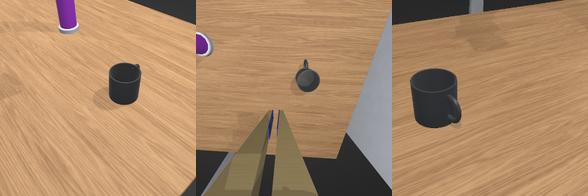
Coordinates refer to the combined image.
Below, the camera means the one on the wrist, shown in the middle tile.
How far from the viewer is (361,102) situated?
0.808 m

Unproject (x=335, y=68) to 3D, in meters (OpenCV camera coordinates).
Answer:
(0.178, -0.133, 0.449)

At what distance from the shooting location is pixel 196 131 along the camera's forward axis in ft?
1.746

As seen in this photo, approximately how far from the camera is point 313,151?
640 mm

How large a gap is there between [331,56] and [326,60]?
0.083 ft

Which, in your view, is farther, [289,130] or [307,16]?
[307,16]

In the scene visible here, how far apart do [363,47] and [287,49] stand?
12.32 inches

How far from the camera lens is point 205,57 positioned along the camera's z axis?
38.9 centimetres

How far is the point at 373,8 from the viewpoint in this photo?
14.98 inches

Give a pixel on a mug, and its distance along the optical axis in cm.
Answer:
[307,79], 45.5 cm

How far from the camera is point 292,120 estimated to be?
541mm

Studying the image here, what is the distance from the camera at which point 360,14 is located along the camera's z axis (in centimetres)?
38.4

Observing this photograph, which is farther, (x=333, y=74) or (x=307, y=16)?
(x=333, y=74)

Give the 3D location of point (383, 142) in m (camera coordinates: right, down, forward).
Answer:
(0.519, 0.266, 0.624)

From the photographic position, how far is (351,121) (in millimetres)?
898

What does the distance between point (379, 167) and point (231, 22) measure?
3.554 ft

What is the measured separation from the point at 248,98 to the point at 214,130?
32.9 centimetres

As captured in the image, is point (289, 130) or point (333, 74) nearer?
point (289, 130)
